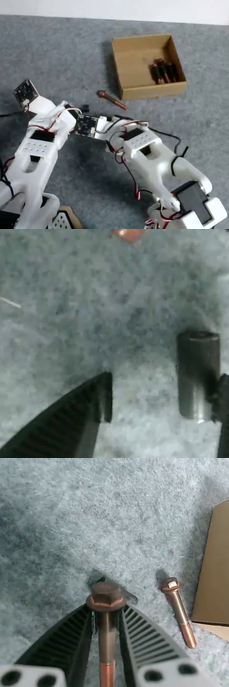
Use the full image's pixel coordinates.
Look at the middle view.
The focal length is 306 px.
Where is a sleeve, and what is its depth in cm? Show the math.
Location: (198, 370)
Endpoints: (197, 330), (199, 422)
Size in pixels = √((199 - 197)² + (422 - 330)²) = 92 px
True size ≈ 3.8 cm
Distance = focal length × true size / size in pixels = 306 × 3.8 / 92 = 12.6 cm
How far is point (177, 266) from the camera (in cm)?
12.6
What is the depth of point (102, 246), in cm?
11.4
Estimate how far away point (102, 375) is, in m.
0.117
